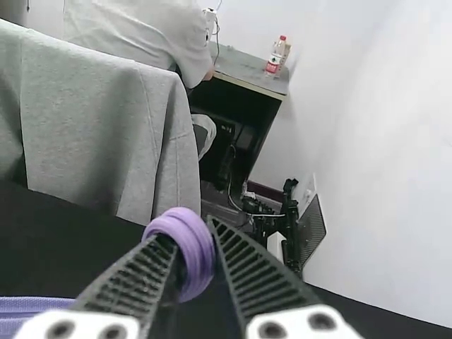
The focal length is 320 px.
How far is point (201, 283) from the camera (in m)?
0.116
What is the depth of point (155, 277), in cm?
9.6
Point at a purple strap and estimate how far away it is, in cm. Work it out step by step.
Location: (179, 222)
Opposite edges: (163, 214), (206, 286)
Span in the image = √((206 − 163)² + (286 − 214)²) = 84 px
True span ≈ 3.1 cm
Depth = focal length × true span / span in the image = 320 × 3.1 / 84 = 11.8 cm
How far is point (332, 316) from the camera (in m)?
0.077
